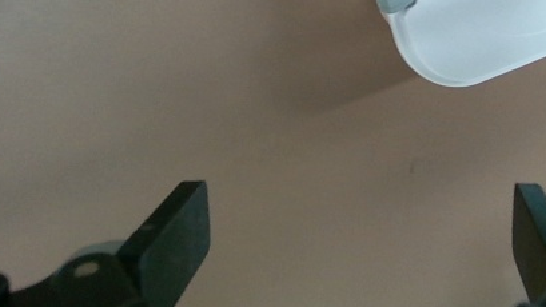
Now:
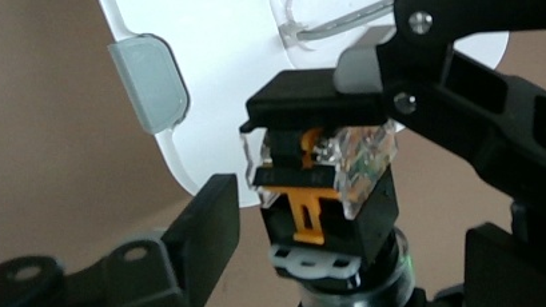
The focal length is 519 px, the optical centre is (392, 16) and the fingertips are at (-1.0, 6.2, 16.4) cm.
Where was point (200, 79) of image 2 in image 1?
out of view
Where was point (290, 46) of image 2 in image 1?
out of view
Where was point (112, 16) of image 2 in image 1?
out of view
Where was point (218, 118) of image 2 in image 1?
[441, 5]
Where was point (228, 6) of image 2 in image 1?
out of view
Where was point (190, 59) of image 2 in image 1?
out of view
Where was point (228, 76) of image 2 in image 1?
out of view
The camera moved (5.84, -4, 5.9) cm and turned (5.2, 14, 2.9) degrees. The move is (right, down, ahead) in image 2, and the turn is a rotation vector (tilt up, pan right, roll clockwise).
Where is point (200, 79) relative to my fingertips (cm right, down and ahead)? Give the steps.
Same point in image 1: out of view, so can't triangulate
Estimated depth ≈ 35.4 cm
Right of the camera = (x - centre x) · depth / focal length = (200 - 392) · 35.4 / 519 = -13.1 cm
Down from the camera = (y - centre y) · depth / focal length = (79 - 16) · 35.4 / 519 = 4.3 cm
From the fingertips = (right, down, depth) - fingertips = (-13.1, 4.3, 35.4) - (-1.0, 6.2, 16.4) = (-12.1, -1.9, 19.0) cm
Between the fingers? no
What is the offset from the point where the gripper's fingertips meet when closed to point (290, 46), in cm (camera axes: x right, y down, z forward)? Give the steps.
Same point in image 1: out of view, so can't triangulate
Estimated depth ≈ 38.7 cm
Right of the camera = (x - centre x) · depth / focal length = (290 - 392) · 38.7 / 519 = -7.6 cm
Down from the camera = (y - centre y) · depth / focal length = (46 - 16) · 38.7 / 519 = 2.2 cm
From the fingertips = (right, down, depth) - fingertips = (-7.6, 2.2, 38.7) - (-1.0, 6.2, 16.4) = (-6.6, -4.0, 22.3) cm
Between the fingers? no
